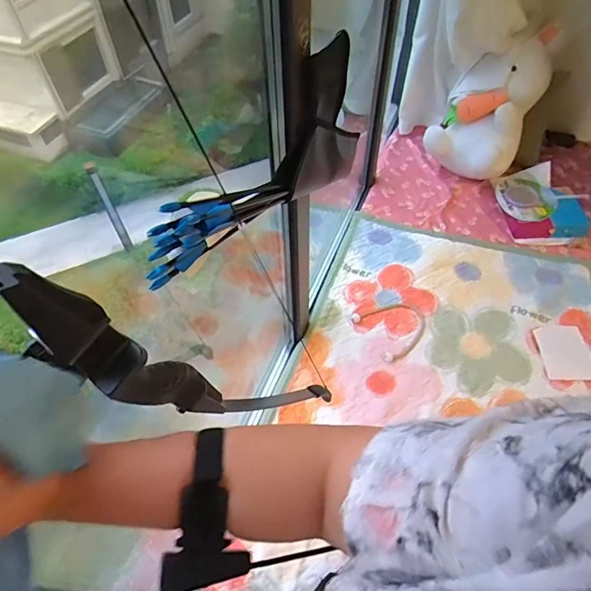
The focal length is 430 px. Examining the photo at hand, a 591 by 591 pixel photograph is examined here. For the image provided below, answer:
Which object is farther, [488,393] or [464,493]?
[488,393]

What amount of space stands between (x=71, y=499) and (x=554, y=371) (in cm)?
139.8

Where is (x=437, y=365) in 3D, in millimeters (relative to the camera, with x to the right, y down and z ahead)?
(402, 199, 1215)

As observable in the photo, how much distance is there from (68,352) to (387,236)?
128.6 cm

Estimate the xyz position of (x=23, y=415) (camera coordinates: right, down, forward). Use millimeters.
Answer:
(-179, 79, 282)

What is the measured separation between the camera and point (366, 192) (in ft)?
5.394

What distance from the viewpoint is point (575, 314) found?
128.1 centimetres

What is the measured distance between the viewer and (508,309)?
1344 millimetres

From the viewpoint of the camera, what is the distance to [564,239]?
1.504 m

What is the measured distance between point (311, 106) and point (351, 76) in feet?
4.195

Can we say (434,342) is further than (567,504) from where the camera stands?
Yes

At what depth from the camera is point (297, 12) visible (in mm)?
594

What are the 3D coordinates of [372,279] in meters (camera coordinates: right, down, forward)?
(0.252, -0.052, 1.396)

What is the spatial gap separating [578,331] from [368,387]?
27.02 inches

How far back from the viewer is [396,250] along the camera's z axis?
1460 mm

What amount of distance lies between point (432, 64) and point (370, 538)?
69.54 inches

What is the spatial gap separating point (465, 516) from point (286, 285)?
2.756 ft

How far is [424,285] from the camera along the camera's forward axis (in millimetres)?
1344

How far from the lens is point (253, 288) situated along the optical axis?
1355mm

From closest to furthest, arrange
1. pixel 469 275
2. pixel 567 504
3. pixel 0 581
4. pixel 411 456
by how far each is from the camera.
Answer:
pixel 567 504 < pixel 411 456 < pixel 0 581 < pixel 469 275

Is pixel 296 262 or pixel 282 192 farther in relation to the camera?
pixel 296 262

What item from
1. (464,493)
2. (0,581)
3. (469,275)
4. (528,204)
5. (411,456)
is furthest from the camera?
(528,204)

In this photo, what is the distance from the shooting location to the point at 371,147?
1535mm
